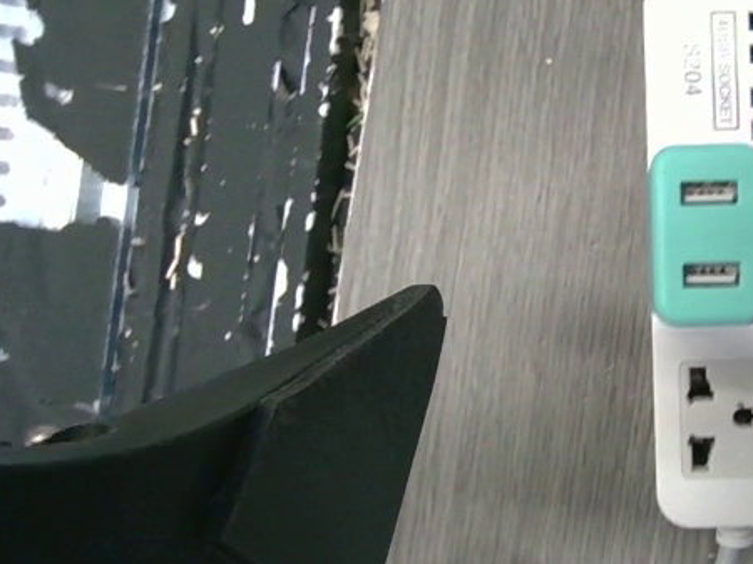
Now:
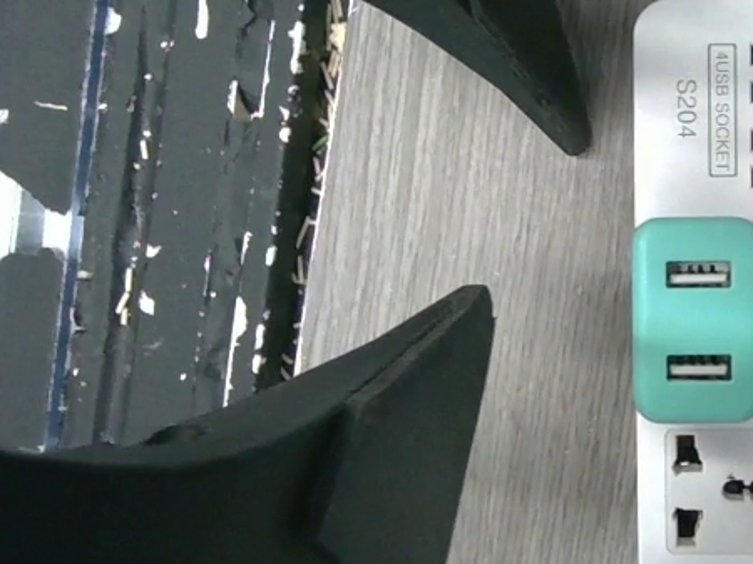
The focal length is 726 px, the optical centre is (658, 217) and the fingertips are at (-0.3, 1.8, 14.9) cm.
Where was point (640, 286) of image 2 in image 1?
[658, 203]
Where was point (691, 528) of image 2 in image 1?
[705, 455]
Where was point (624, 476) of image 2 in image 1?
[641, 418]
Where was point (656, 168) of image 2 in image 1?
[666, 123]
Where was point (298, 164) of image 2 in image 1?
[335, 139]
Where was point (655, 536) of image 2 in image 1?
[670, 461]
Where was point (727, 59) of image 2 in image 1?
[727, 25]
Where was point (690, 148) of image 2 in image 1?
[696, 104]
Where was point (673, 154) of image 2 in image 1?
[681, 110]
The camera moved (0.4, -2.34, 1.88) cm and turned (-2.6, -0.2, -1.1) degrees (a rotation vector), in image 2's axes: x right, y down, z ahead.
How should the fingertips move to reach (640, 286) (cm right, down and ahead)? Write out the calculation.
Match in image 1: (658, 203)
Lens distortion: small
With the camera's turn undone = (658, 203) rotated by (2.6, 0.2, 1.1) degrees = (661, 170)
Shift in y = 170 − 286 = -116 px
Pixels from centre = 170 − 217 = -47 px
Depth = (focal length × move down − pixels from centre × move ahead) ÷ shift = (726 × (-2.34) − (-47) × 1.88) ÷ (-116) = (-1698.84 − (-88.36)) ÷ (-116) = -1610.48 ÷ (-116) = 13.9 cm
Right of the camera = (x − centre x) × depth ÷ focal length = (640 − 658) × 13.9 ÷ 726 = -0.3 cm
Down from the camera = (y − centre y) × depth ÷ focal length = (286 − 217) × 13.9 ÷ 726 = 1.3 cm
Offset = (right, down, depth) − fingertips = (-0.3, 1.3, 13.9) − (-0.3, 1.8, 14.9) = (0.0, -0.5, -1.0) cm
Is that point where the fingertips would close? maybe
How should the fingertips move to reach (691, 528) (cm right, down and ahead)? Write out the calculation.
Match in image 1: (705, 455)
Lens distortion: small
With the camera's turn undone = (705, 455) rotated by (2.6, 0.2, 1.1) degrees = (703, 420)
Shift in y = 420 − 528 = -108 px
Pixels from centre = 420 − 217 = 203 px
Depth = (focal length × move down − pixels from centre × move ahead) ÷ shift = (726 × (-2.34) − 203 × 1.88) ÷ (-108) = (-1698.84 − 381.64) ÷ (-108) = -2080.48 ÷ (-108) = 19.3 cm
Right of the camera = (x − centre x) × depth ÷ focal length = (691 − 658) × 19.3 ÷ 726 = 0.9 cm
Down from the camera = (y − centre y) × depth ÷ focal length = (528 − 217) × 19.3 ÷ 726 = 8.3 cm
Offset = (right, down, depth) − fingertips = (0.9, 8.3, 19.3) − (-0.3, 1.8, 14.9) = (1.2, 6.5, 4.4) cm
Is that point where the fingertips would close? no
